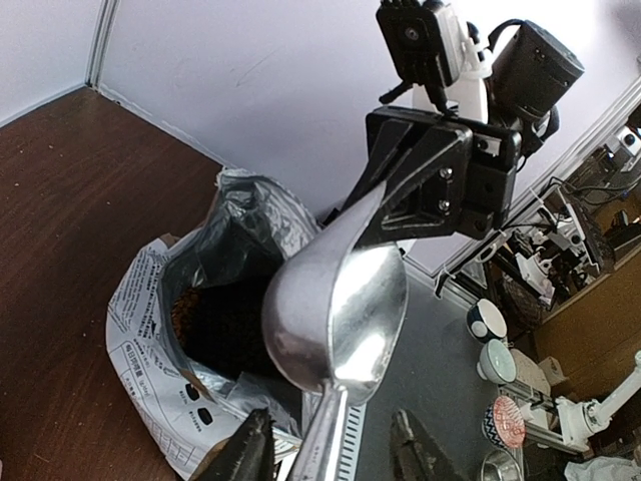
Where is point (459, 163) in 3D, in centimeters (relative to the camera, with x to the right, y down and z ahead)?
(7.2, -4.8, 17.3)

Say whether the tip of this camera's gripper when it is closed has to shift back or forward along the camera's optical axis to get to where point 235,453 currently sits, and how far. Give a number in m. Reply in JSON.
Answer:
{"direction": "back", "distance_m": 0.026}

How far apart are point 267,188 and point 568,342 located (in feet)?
9.612

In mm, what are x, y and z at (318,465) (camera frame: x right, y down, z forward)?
(-2, 49, 67)

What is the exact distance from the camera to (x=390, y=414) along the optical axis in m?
0.502

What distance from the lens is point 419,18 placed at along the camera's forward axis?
13.1 cm

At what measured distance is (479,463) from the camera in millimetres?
516

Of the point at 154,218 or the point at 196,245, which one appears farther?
the point at 154,218

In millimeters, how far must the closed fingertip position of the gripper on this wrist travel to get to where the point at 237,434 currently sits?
32

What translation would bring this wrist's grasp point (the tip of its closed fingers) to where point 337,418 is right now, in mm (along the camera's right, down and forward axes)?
(1, -8, -10)

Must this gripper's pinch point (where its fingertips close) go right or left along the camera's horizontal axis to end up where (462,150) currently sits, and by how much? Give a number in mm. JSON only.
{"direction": "right", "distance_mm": 71}

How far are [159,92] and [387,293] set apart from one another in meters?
0.747

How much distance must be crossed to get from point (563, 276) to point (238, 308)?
13.868 ft

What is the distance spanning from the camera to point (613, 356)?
179.0 cm

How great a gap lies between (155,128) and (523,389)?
1055mm

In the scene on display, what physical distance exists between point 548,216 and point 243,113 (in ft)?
2.325

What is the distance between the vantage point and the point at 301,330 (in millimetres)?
103

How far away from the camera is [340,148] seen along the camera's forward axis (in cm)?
67.0

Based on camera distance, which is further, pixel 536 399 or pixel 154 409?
pixel 536 399

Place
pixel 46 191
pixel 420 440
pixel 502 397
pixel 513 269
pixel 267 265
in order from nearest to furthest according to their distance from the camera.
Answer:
1. pixel 420 440
2. pixel 267 265
3. pixel 46 191
4. pixel 502 397
5. pixel 513 269

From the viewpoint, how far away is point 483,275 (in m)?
1.027

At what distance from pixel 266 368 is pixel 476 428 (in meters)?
0.525

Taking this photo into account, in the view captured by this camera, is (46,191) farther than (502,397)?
No

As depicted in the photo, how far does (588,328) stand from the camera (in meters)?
2.113

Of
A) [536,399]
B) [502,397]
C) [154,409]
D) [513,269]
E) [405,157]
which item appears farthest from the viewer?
[513,269]

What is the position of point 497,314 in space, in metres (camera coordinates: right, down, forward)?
(0.421, 0.160, 0.767)

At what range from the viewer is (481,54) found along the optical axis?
0.152 meters
